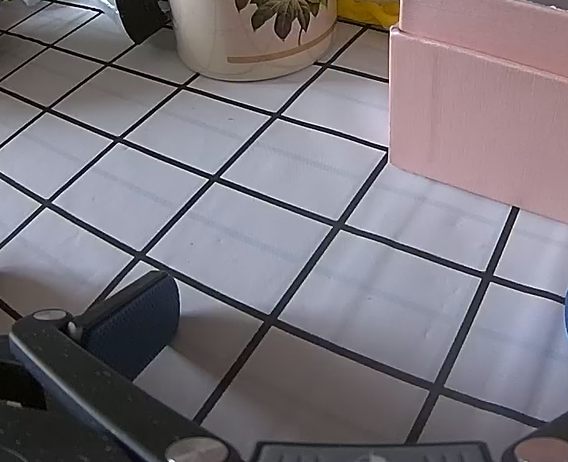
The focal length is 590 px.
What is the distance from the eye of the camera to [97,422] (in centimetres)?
7.0

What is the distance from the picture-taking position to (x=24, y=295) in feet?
0.59

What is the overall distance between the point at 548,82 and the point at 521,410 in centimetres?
8.7

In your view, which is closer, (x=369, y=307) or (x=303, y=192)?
(x=369, y=307)

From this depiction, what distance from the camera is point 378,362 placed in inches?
5.97

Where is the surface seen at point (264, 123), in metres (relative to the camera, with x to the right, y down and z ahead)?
(-0.008, -0.040, 0.221)

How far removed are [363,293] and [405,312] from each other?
0.01m

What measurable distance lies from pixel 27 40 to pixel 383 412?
0.876ft

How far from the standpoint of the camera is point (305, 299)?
168mm

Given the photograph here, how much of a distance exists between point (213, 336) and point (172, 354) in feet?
0.04

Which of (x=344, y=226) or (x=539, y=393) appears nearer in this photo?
(x=539, y=393)

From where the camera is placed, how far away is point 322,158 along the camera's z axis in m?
0.20

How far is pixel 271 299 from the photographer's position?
0.17 meters

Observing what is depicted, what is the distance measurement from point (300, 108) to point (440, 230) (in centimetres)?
7.7

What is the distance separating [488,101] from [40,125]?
7.17 inches

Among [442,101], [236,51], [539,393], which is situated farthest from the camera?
[236,51]

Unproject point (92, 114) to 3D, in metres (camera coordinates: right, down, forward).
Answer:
(-0.082, -0.046, 0.236)

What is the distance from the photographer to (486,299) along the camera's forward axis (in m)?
0.16

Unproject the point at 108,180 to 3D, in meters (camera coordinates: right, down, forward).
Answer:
(-0.065, -0.017, 0.209)

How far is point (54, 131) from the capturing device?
0.761 ft

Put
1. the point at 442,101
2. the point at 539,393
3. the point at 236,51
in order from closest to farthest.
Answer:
the point at 539,393 → the point at 442,101 → the point at 236,51

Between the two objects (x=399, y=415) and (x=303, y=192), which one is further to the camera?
(x=303, y=192)

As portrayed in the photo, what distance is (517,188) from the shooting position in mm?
173
